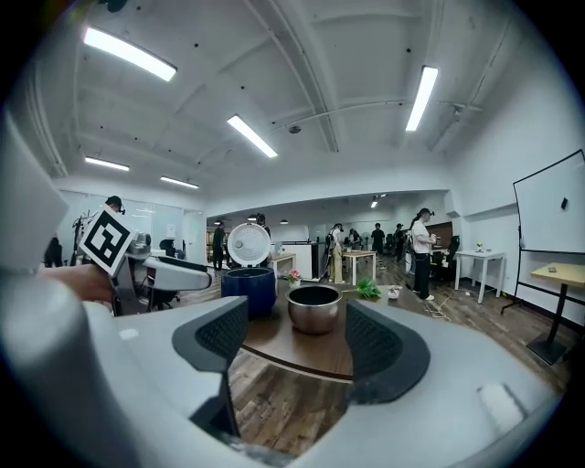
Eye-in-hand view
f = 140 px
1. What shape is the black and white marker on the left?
The marker is square.
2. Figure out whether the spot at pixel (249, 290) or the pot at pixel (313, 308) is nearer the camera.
The pot.
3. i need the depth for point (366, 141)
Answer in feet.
9.1 ft.
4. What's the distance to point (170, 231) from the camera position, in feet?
13.1 ft.
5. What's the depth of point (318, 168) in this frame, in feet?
11.1 ft.
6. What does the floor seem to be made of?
The floor seems to be made of wood planks.
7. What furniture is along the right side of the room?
A whiteboard, a white table and a yellow-topped table.
